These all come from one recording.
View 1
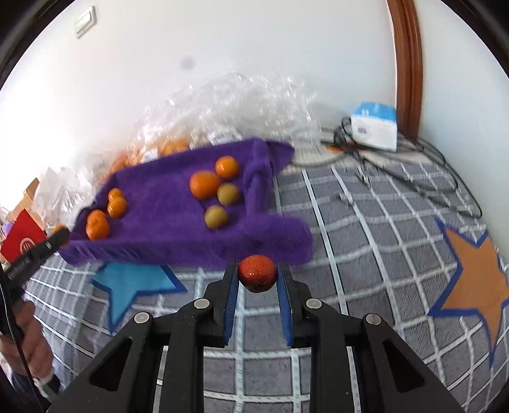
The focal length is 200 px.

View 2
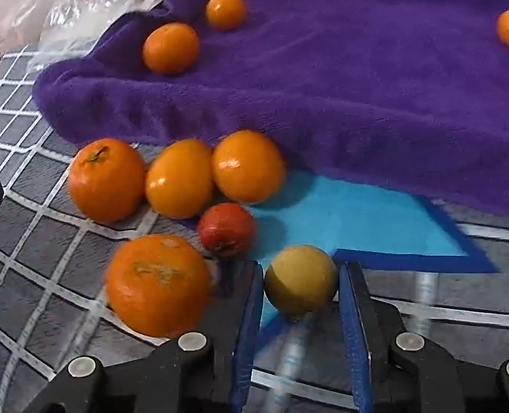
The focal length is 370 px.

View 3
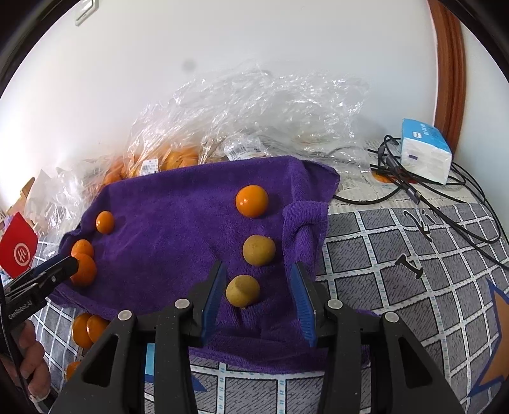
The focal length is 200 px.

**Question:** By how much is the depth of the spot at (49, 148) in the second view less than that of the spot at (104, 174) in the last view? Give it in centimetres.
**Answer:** 7.9 cm

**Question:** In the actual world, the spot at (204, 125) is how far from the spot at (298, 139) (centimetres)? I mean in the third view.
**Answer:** About 16.4 cm

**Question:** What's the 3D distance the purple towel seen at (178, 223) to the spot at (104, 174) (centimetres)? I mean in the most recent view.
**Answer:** About 25.6 cm

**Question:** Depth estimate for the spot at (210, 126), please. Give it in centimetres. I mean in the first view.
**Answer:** About 37.0 cm

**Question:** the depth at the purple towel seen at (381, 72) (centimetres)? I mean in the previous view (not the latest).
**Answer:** About 19.5 cm

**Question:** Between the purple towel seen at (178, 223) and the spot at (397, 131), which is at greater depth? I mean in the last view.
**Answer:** The spot at (397, 131)

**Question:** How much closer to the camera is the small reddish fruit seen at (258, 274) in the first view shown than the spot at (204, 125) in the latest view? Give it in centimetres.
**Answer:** 20.0 cm

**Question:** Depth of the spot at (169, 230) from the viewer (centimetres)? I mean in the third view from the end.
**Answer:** About 23.1 cm

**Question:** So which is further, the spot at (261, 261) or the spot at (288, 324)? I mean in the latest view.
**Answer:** The spot at (261, 261)

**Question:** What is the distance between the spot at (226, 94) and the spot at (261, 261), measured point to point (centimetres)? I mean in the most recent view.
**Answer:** About 28.7 cm

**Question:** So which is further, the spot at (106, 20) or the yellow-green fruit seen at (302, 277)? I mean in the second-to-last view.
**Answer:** The spot at (106, 20)

